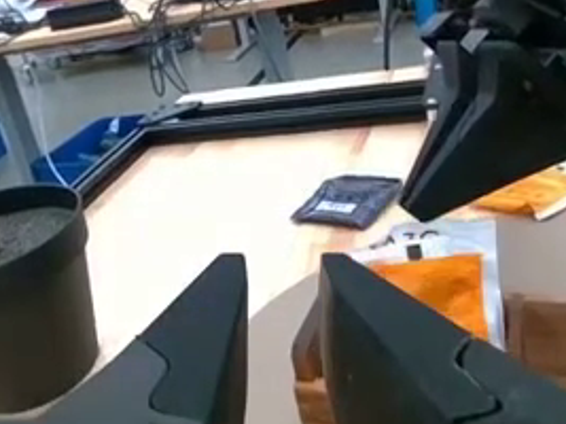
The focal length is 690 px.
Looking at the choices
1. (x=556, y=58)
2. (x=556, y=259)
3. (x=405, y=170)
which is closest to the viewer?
(x=556, y=58)

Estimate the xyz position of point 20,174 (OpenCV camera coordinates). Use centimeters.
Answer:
(-118.3, -16.6, 298.3)

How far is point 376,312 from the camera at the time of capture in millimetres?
83

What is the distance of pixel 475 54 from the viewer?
0.279 metres

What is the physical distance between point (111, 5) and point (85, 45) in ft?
0.517

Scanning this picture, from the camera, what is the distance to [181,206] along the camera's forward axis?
0.596 metres

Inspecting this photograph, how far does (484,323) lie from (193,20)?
1.832 metres

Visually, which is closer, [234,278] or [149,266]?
[234,278]

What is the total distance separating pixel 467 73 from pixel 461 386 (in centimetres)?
26.0

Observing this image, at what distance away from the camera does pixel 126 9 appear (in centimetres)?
214.2

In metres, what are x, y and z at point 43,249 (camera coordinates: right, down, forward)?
(-0.127, 0.019, 0.353)

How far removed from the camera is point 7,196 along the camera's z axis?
43.2 cm

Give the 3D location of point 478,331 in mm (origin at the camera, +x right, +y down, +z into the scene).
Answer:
(75, 46, 280)

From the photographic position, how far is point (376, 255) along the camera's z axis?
31.6 centimetres

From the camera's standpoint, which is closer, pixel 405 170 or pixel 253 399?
pixel 253 399

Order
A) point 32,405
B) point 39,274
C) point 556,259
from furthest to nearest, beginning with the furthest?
1. point 556,259
2. point 32,405
3. point 39,274

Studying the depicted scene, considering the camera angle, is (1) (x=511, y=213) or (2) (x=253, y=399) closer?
(2) (x=253, y=399)

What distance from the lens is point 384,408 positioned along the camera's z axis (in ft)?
0.250

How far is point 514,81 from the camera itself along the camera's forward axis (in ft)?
0.886

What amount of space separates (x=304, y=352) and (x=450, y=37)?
0.169 meters

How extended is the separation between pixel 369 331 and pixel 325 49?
3831mm

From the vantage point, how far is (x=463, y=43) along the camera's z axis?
1.021 feet

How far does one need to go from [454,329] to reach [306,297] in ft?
1.172
